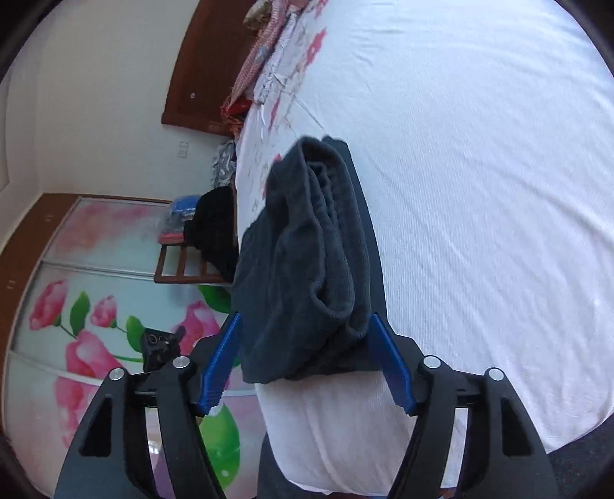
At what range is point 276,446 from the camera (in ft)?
1.049

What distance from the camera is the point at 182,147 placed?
165.1 cm

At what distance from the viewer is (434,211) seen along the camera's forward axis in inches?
4.93

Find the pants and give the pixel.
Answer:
[307,248]

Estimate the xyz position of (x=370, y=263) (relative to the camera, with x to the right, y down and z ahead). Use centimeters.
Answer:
(4.3, 0.4, 15.9)

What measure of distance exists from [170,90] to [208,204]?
3.702 ft

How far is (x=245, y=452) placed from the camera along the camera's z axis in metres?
0.954

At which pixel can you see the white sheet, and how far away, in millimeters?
[480, 192], 97 millimeters

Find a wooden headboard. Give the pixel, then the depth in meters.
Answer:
[207,69], 1.215 meters

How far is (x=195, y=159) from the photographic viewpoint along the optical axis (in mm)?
1769

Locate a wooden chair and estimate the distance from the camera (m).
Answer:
(180, 269), 1.221 m

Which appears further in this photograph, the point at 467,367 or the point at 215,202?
the point at 215,202

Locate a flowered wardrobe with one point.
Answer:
[76, 307]

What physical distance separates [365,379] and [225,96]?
76.03 inches

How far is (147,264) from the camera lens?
1434mm

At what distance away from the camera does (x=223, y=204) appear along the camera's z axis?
3.849ft

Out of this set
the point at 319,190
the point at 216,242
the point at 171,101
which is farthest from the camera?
the point at 171,101

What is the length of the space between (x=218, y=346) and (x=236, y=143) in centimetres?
150.2

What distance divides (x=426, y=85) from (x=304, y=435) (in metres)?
0.376

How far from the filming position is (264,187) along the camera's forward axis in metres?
0.497

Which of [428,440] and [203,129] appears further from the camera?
[203,129]

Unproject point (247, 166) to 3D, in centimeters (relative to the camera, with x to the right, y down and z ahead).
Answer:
(-21.3, -32.6, 78.0)
